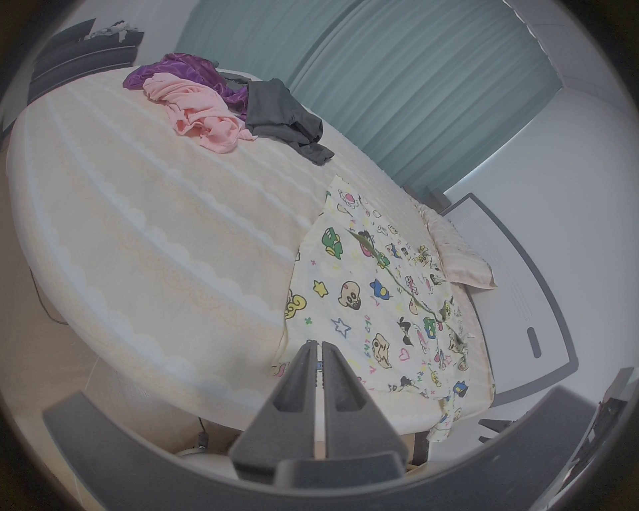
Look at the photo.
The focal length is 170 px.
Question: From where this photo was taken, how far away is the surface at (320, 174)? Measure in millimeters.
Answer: That's 401 millimeters.

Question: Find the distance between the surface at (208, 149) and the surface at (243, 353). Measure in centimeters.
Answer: I get 29.4 centimeters.

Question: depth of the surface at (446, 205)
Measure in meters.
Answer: About 1.349 meters from the camera.

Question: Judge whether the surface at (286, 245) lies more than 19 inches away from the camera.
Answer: No.

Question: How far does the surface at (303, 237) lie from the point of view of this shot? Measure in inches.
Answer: About 9.6 inches.

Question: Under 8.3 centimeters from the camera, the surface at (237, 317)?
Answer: No.

